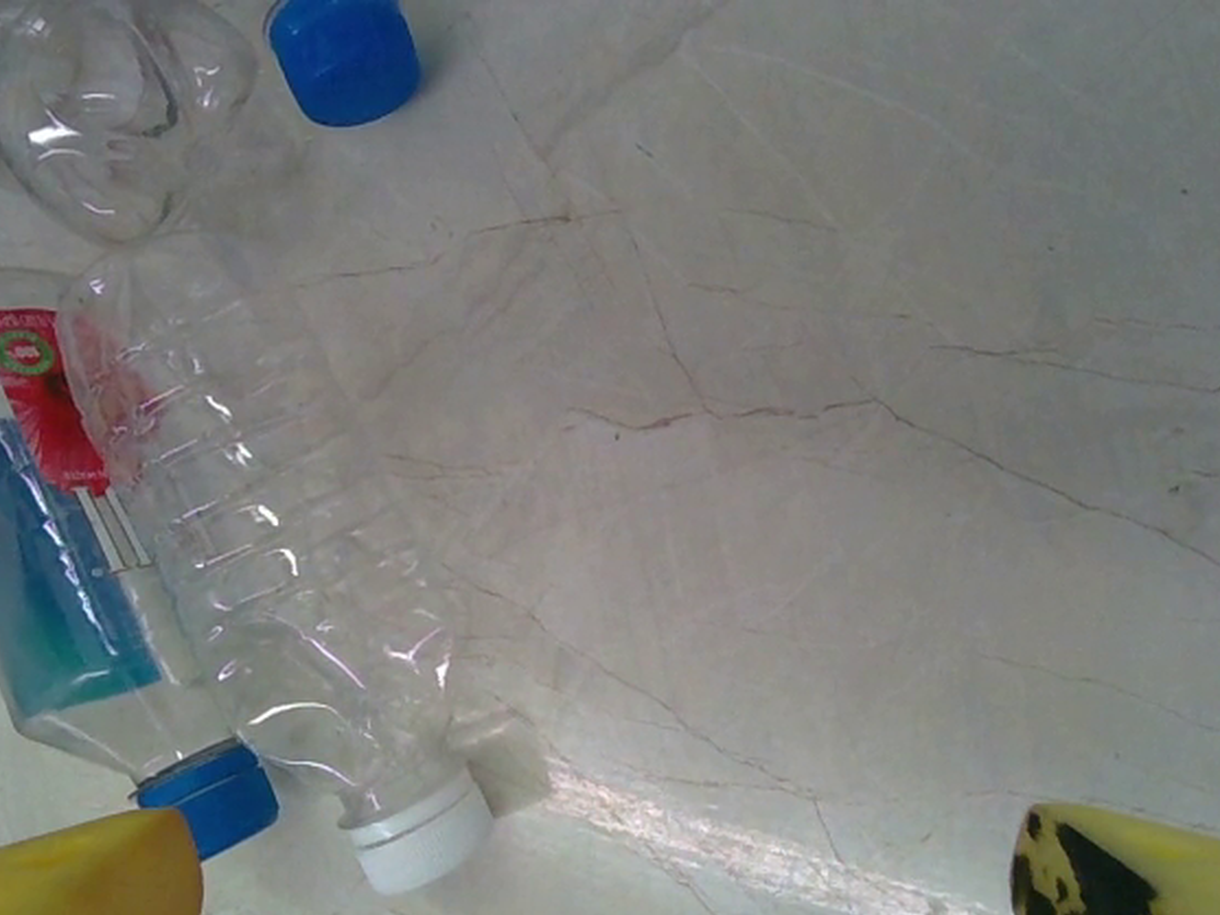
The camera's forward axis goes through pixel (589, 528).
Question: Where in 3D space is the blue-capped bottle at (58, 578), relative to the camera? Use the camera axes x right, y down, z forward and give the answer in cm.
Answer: (-12.7, 1.2, 20.4)

